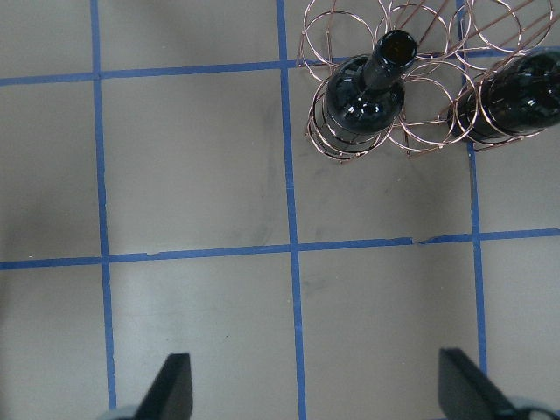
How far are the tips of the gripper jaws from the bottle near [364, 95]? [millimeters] Close to 246 mm.
